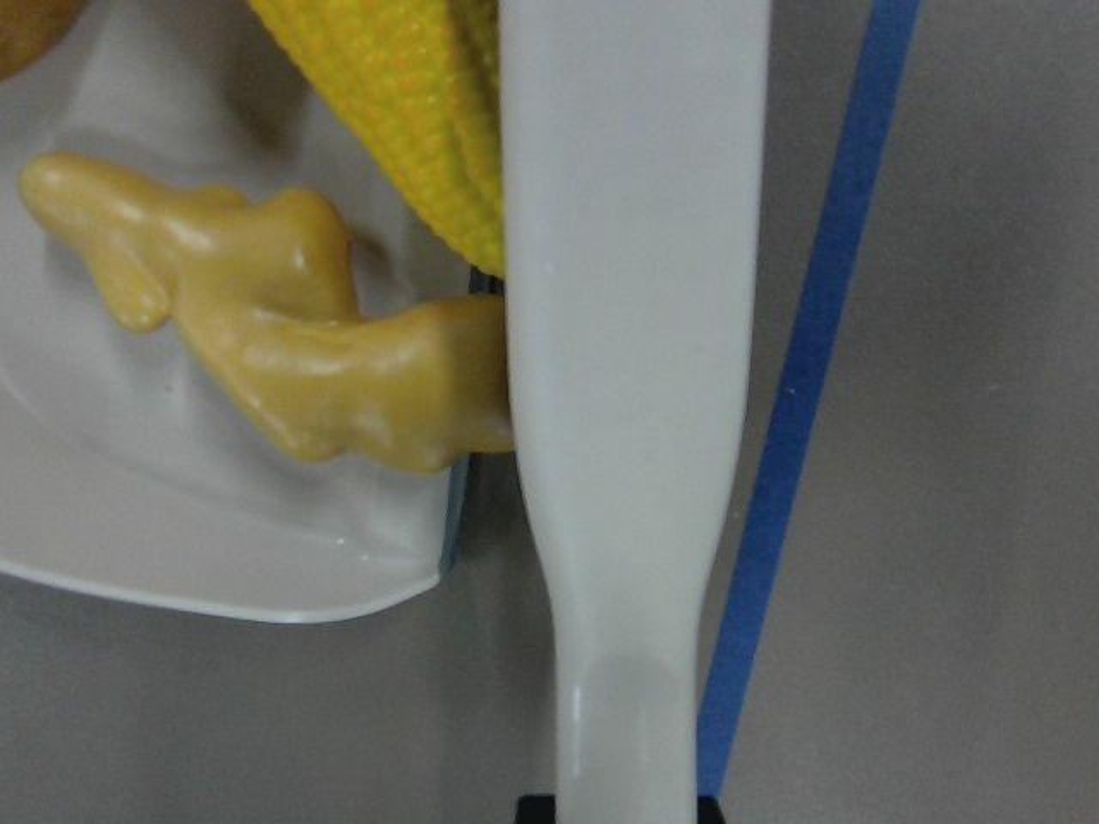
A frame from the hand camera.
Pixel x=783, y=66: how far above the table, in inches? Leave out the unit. 0.0
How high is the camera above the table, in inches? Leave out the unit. 7.7
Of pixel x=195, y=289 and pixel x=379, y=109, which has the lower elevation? pixel x=195, y=289
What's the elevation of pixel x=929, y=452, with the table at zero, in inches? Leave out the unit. 0.0
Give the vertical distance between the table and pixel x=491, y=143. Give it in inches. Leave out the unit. 2.7
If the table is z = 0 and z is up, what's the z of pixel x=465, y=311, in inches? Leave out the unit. 1.6
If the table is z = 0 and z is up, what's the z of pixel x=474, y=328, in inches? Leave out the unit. 1.7
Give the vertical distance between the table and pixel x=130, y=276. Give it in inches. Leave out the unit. 1.2
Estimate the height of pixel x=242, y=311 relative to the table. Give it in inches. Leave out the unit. 1.4
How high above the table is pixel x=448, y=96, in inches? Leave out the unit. 2.8
